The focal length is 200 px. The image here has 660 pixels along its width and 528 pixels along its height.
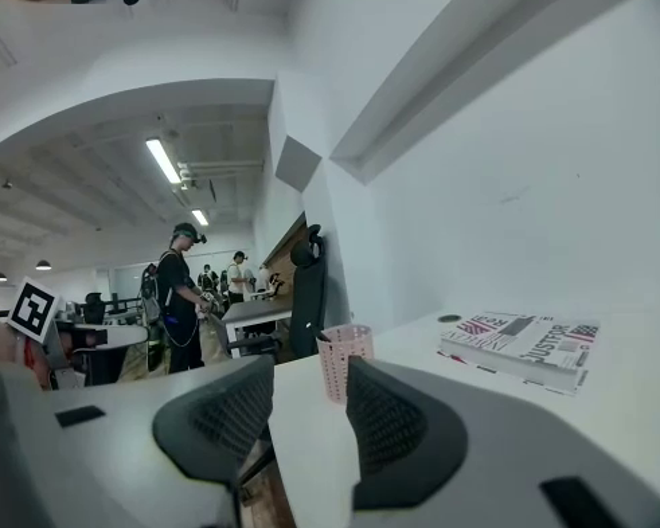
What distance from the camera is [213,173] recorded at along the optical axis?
286.8 cm

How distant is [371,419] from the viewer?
8.7 centimetres

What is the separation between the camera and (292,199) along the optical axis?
1709 mm

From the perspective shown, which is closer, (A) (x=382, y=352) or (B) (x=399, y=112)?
(A) (x=382, y=352)

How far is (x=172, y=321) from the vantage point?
4.402ft

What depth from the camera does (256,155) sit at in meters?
3.050

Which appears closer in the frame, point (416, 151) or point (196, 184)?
point (416, 151)

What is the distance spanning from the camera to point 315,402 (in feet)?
0.956

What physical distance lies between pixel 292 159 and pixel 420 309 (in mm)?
951

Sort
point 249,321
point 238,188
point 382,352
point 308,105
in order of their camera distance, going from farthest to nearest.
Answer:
point 238,188, point 249,321, point 308,105, point 382,352

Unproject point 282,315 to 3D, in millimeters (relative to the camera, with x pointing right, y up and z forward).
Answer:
(-328, -363, 1383)

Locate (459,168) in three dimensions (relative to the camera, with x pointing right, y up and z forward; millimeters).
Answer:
(381, 274, 514)

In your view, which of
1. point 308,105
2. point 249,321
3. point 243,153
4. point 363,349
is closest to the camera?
point 363,349

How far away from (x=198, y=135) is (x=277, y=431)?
11.325ft

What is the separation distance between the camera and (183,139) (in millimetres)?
2243

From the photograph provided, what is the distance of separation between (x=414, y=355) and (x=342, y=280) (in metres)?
0.530

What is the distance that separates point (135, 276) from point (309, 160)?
6.139 meters

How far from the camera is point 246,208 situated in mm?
5056

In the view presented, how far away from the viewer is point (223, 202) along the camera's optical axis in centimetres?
444.6

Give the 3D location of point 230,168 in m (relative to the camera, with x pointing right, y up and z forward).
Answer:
(-1.600, 1.562, 2.880)

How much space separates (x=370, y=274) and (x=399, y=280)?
134 mm

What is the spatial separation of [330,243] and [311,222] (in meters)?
0.277

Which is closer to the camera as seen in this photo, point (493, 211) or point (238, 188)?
point (493, 211)
